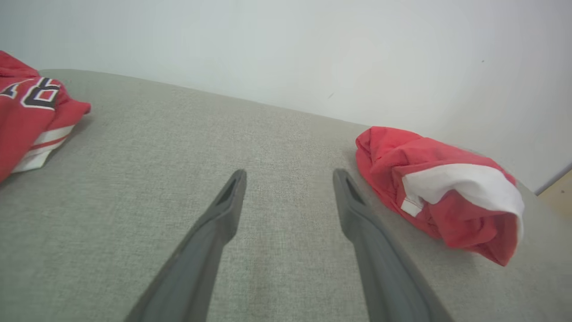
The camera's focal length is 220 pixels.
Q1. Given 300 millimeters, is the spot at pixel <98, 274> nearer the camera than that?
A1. Yes.

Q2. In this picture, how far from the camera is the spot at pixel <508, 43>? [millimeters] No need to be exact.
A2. 542 millimeters.

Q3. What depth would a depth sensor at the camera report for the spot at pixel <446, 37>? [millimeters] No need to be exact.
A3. 523 millimeters.

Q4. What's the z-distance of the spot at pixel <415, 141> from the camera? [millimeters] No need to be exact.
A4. 236 millimeters.

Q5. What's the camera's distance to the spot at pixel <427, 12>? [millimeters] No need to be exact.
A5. 485 millimeters.

